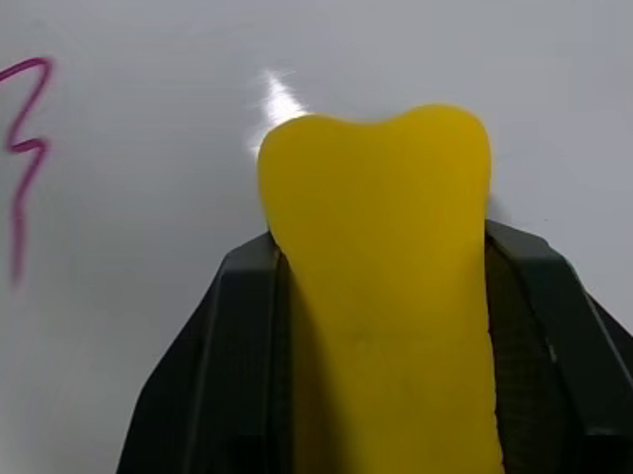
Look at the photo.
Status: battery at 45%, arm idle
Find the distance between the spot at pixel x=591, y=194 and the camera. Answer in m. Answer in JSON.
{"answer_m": 0.108}
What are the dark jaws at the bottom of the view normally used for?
Gripping and holding things
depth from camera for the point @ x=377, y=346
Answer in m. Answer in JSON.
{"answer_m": 0.085}
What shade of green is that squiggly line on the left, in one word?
Magenta
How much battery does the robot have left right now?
The battery is at 45%.
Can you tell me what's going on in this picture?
A yellow object with a wavy top edge sits between dark gripper jaws over a shiny white surface with a magenta squiggle at the left.
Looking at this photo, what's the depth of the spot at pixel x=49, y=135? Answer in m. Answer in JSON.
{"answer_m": 0.128}
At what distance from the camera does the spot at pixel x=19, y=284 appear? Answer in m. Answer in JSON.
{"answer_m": 0.120}
